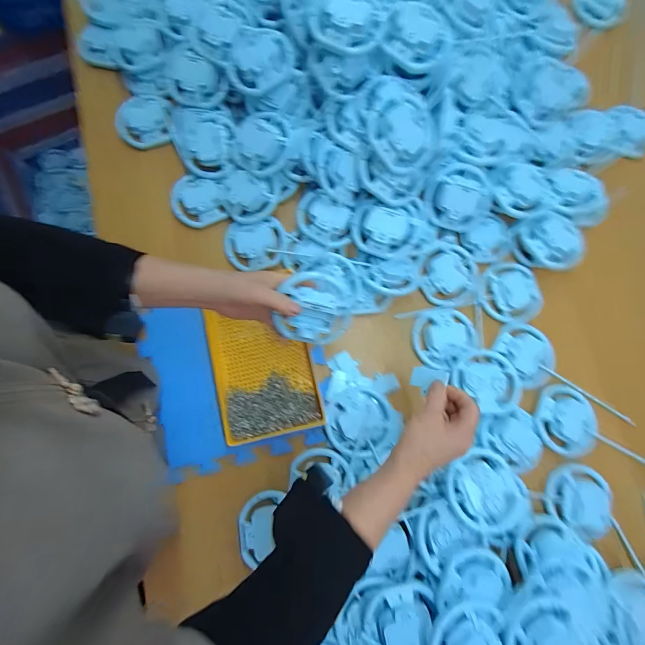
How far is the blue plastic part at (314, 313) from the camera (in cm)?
43.4
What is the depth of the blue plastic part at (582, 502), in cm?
50.0
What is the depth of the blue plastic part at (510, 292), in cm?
55.8
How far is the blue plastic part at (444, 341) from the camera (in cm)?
54.0
